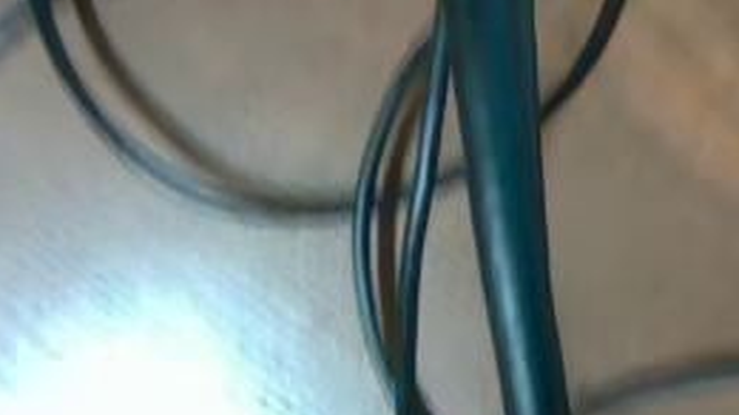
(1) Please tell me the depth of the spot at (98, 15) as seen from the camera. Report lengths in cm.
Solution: approximately 25.8 cm
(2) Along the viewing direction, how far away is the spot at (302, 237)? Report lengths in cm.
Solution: approximately 24.8 cm
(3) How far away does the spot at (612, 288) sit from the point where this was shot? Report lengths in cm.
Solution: approximately 23.5 cm
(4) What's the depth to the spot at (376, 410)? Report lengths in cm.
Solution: approximately 24.4 cm
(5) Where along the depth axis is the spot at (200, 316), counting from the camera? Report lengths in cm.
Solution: approximately 25.2 cm
